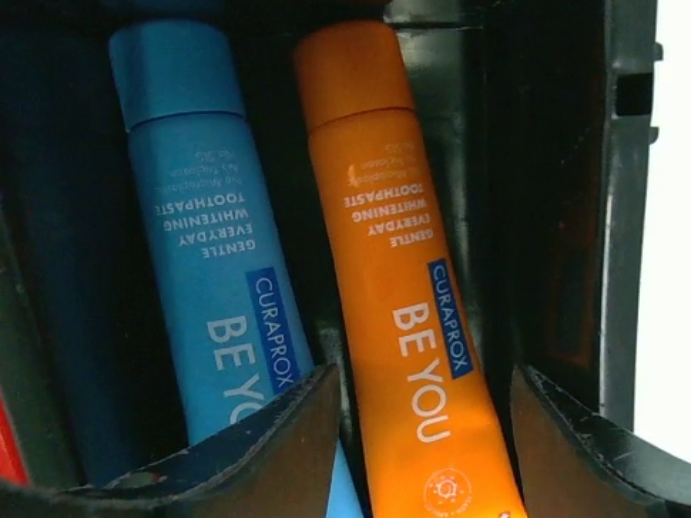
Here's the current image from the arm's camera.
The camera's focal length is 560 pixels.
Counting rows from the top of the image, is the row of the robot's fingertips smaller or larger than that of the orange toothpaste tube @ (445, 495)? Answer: smaller
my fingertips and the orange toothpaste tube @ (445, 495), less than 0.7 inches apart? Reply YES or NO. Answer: NO
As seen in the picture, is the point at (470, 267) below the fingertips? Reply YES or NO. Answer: NO
